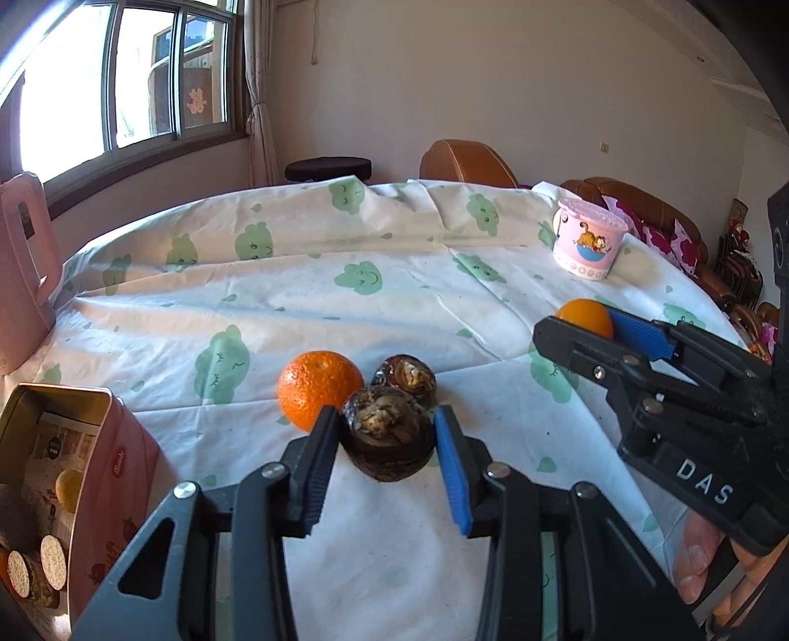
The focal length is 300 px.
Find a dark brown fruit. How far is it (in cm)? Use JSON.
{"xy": [387, 435], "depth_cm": 10.5}
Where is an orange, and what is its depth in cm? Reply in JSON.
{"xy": [316, 379], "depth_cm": 14.2}
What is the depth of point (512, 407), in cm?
17.3
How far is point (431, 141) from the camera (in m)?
1.96
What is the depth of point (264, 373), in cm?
18.5
